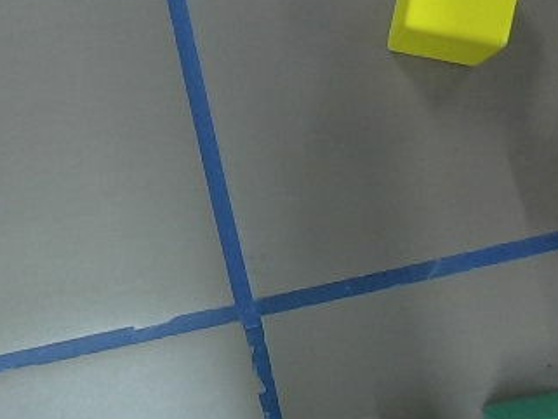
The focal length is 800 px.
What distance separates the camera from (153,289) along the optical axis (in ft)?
1.41

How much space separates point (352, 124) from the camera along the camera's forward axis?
1.436 feet

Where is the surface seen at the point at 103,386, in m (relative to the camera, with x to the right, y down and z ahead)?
(-0.096, 0.097, 0.429)

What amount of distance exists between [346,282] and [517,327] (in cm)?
9.6

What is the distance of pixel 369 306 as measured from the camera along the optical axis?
43.7cm

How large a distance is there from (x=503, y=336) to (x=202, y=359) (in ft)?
0.54

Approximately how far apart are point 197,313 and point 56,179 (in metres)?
0.10

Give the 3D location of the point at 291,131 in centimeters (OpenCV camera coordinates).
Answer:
(0.6, -4.1, 43.6)

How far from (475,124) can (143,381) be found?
0.741 feet

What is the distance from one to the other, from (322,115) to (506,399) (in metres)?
0.18

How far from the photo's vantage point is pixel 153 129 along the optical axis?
1.417 ft

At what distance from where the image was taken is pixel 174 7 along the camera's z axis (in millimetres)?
434

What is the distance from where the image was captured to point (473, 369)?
0.44 metres

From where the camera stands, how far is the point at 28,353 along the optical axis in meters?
0.43

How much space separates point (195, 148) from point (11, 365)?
15.6 centimetres

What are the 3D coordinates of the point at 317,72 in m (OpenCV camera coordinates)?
(0.020, -0.072, 0.437)

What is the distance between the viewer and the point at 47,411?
42.7cm

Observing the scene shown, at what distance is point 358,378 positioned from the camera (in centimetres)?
43.6
